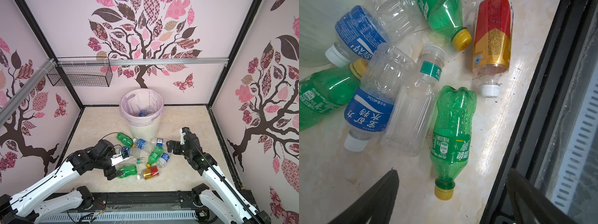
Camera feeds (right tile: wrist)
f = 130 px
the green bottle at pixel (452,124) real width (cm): 5.6
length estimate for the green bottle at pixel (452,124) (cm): 15.7
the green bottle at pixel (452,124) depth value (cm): 17.6
